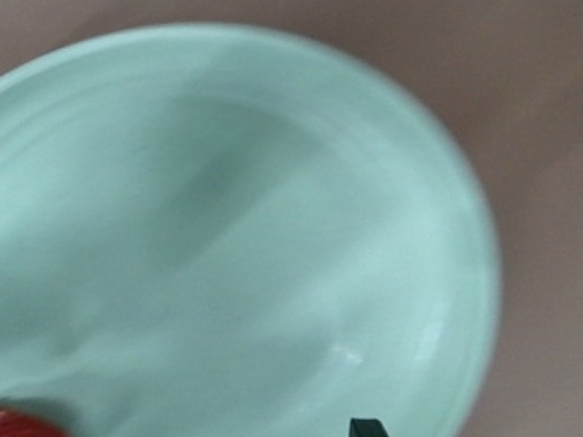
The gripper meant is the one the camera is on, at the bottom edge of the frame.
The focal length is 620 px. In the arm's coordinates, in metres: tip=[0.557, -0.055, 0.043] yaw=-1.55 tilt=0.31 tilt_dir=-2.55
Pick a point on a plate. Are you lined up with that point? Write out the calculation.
Plate: at (219, 193)
Going straight down, the gripper lands at: (153, 342)
Offset right in the image ≈ 0.023 m
Offset up in the image ≈ 0.051 m
Image right, in the arm's axes = (cos(yaw), sin(yaw)) = (cos(-1.55), sin(-1.55)) = (0.021, -1.000)
Image up, in the arm's axes = (-sin(yaw), cos(yaw)) = (1.000, 0.021)
Move = offset right × image right + offset up × image up = 0.023 × (0.021, -1.000) + 0.051 × (1.000, 0.021) = (0.051, -0.022) m
New position = tip + move = (0.557, -0.055) + (0.051, -0.022) = (0.608, -0.077) m
Distance to move = √(0.051² + (-0.022)²) = 0.056 m
Lined up (within 0.02 m)? 0.056 ≥ 0.02, so no
